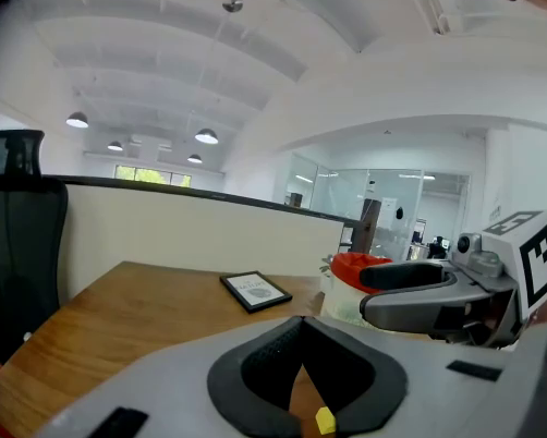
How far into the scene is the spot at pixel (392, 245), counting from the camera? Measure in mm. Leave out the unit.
2775
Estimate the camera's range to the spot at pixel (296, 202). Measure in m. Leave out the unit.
2.685
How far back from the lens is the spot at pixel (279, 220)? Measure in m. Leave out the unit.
0.851
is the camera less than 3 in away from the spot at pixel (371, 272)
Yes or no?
No.
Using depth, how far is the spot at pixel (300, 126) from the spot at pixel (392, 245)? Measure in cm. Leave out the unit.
293.2
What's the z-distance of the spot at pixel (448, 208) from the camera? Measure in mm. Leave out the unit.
2310
